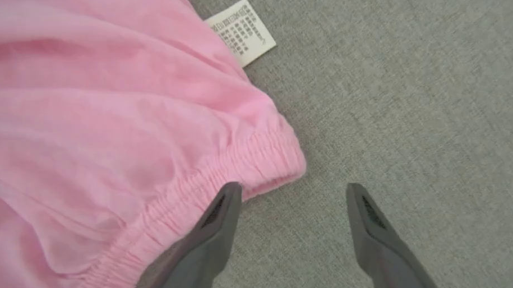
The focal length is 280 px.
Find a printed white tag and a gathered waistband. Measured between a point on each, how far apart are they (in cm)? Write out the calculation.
Printed white tag: at (242, 33), depth ≈ 13.2 cm
Gathered waistband: at (267, 158), depth ≈ 11.6 cm
Difference in the image plane ≈ 6.1 cm
Depth difference = 13.2 − 11.6 = 1.6 cm
Total distance = √(difference in the image plane² + depth difference²) = √(6.1² + 1.6²) = 6.3 cm
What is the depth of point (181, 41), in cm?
11.8
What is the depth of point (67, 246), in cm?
10.9
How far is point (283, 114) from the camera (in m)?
0.137
